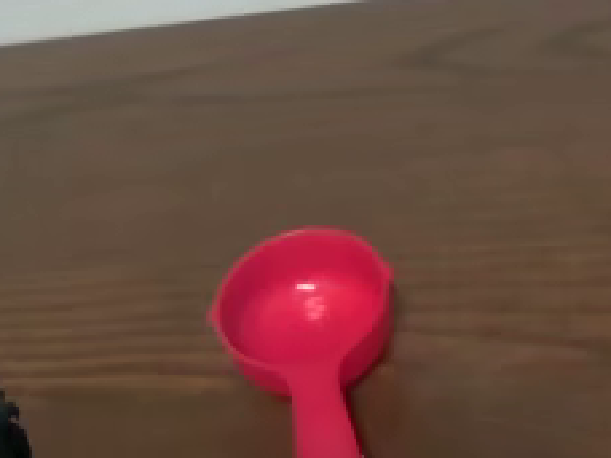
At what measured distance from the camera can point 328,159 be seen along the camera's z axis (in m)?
0.45

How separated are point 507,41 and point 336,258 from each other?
0.787ft

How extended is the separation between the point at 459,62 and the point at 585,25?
0.09m

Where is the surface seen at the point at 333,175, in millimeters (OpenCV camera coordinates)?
(15, -27, 442)

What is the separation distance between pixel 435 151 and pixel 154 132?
0.566ft

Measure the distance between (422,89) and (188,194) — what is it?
143 mm

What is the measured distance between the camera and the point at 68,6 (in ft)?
2.11

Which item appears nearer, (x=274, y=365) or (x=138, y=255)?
(x=274, y=365)

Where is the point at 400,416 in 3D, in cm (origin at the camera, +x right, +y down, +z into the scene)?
(3.4, 6.5, 31.2)

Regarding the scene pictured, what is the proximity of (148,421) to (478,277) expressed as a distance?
0.14 meters

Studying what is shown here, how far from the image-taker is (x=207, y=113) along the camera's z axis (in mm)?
523

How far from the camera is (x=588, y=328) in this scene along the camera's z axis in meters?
0.32

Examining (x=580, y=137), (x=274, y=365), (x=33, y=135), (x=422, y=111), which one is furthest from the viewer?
(x=33, y=135)

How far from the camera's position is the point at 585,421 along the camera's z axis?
291mm

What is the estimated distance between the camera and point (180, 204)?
0.45 meters

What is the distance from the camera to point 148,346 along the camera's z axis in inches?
14.60

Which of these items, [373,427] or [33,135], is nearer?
[373,427]

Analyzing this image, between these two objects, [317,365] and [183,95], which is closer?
[317,365]

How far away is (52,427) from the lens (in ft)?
1.14

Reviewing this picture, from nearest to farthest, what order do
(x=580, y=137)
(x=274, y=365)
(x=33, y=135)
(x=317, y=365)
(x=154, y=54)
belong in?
(x=317, y=365), (x=274, y=365), (x=580, y=137), (x=33, y=135), (x=154, y=54)

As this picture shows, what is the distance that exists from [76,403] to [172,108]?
0.744 ft

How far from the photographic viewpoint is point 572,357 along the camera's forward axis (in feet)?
1.03

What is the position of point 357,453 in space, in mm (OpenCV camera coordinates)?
(17, 70, 283)
